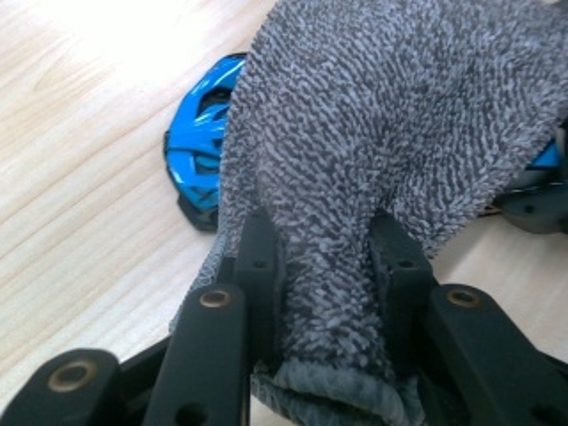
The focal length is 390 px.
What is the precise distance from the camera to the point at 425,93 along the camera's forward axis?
95 mm

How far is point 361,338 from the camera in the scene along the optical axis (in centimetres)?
7.5

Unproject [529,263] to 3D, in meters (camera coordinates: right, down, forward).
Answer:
(0.093, 0.019, 0.145)

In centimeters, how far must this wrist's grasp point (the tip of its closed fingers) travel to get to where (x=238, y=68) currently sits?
7.7

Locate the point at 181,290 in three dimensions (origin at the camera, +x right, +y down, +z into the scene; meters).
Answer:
(-0.039, 0.029, 0.146)

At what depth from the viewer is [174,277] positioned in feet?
0.484

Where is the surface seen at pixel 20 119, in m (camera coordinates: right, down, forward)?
(-0.122, -0.043, 0.175)

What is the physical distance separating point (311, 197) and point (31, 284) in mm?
125

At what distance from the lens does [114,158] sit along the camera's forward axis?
0.166 meters

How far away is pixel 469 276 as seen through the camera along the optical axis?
0.473 feet

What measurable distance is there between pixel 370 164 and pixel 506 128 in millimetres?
35

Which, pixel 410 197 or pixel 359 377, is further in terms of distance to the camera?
pixel 410 197

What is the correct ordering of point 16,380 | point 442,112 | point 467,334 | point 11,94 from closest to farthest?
point 467,334 → point 442,112 → point 16,380 → point 11,94

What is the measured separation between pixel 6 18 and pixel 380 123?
21.3 cm

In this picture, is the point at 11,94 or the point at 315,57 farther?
the point at 11,94

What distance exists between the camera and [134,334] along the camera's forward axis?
0.461 ft

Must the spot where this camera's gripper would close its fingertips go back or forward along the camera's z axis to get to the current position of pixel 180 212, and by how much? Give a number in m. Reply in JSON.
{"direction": "forward", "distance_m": 0.043}

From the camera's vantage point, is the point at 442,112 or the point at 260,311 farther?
the point at 442,112

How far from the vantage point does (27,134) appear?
172 mm

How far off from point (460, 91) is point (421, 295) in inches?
2.16

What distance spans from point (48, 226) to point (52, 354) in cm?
5.1

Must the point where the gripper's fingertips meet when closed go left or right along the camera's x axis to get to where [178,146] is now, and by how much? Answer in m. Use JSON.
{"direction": "left", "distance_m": 0.048}

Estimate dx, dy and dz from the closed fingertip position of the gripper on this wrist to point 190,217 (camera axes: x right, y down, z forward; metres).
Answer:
(-0.044, -0.006, 0.033)

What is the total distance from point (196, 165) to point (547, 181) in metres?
0.123

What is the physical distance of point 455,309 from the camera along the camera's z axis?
66 millimetres

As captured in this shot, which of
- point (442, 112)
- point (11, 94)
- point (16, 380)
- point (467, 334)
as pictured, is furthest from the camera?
point (11, 94)

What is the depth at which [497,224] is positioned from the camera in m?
0.151
